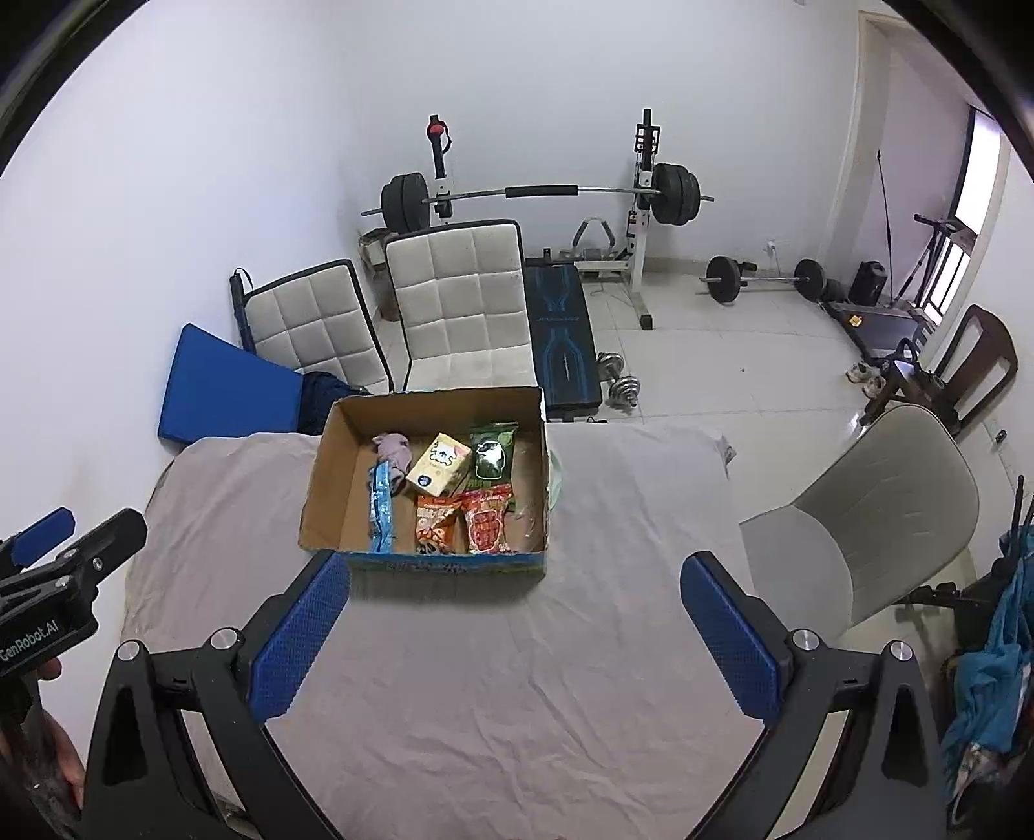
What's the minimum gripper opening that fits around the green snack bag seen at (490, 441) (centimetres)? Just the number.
6.3

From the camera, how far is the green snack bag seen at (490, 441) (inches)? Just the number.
24.9

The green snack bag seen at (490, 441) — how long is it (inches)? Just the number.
4.0

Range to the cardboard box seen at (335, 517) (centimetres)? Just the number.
59.1

